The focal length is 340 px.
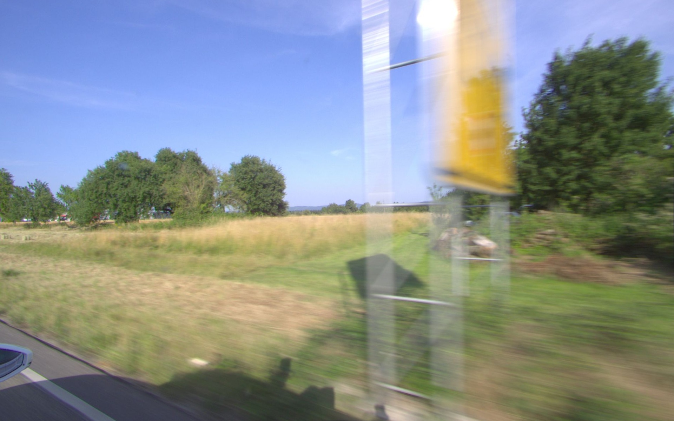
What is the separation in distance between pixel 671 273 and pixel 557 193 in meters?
9.44

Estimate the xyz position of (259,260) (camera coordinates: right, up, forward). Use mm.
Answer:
(-2647, -1414, 11676)

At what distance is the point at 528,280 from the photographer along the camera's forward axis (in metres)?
8.23

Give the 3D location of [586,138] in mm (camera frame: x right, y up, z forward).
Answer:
(11004, 3364, 15262)

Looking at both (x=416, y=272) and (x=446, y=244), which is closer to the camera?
(x=416, y=272)

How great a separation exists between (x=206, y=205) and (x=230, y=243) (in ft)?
98.4

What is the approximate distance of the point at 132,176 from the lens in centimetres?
4288

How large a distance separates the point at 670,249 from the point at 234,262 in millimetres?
12826

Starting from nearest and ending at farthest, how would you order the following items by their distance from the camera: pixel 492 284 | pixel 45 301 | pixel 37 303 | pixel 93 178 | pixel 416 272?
pixel 37 303
pixel 45 301
pixel 492 284
pixel 416 272
pixel 93 178

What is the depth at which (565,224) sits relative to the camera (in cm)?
1406

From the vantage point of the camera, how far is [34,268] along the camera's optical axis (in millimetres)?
11400

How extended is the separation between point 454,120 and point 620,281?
7.91m

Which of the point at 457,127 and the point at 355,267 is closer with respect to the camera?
the point at 457,127

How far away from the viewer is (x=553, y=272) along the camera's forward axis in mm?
8218

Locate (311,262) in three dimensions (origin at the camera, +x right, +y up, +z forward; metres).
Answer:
(-0.86, -1.48, 11.68)

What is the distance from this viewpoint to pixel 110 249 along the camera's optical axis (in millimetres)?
14647

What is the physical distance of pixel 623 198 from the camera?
14.3m

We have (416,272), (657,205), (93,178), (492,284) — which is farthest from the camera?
(93,178)

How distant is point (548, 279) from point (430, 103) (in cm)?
747

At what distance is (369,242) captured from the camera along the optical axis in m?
18.9

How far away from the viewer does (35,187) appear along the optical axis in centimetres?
5443

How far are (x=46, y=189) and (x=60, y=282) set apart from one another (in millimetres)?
60559

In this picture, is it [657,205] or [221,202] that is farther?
[221,202]
